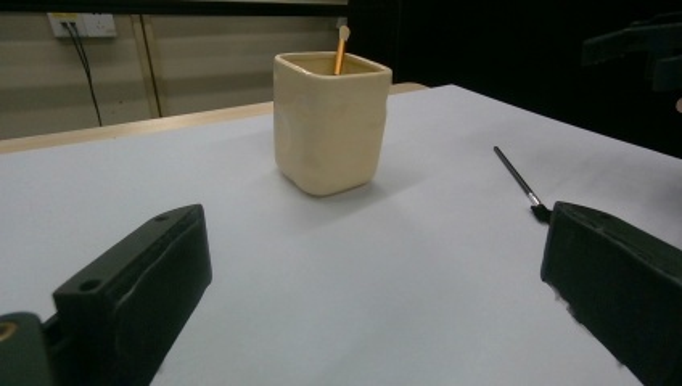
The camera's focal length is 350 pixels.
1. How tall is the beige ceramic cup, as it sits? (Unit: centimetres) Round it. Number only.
11
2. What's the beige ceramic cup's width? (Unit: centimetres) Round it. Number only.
10
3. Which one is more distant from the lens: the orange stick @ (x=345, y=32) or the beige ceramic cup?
orange stick
